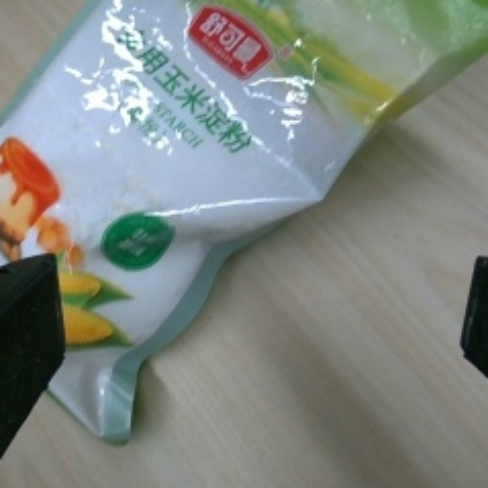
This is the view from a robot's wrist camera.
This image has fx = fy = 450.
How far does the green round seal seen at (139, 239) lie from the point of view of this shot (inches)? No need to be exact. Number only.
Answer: 6
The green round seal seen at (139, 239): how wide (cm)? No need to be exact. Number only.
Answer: 2
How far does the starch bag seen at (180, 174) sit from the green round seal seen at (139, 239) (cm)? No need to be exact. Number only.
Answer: 3
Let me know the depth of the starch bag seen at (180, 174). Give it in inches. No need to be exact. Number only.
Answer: 6
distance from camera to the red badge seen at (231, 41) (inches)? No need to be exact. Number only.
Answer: 6
